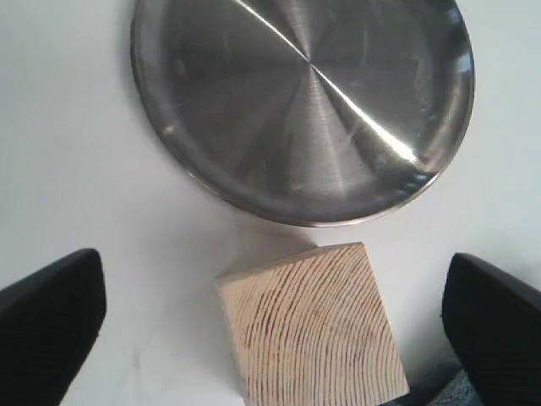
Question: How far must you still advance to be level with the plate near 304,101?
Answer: Approx. 22.1 cm

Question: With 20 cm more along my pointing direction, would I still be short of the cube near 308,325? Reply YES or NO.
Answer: NO

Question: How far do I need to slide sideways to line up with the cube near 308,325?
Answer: 1.9 cm right

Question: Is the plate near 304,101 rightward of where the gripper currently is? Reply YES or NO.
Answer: YES

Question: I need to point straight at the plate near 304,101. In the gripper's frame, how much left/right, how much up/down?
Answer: 2.8 cm right, 2.3 cm up

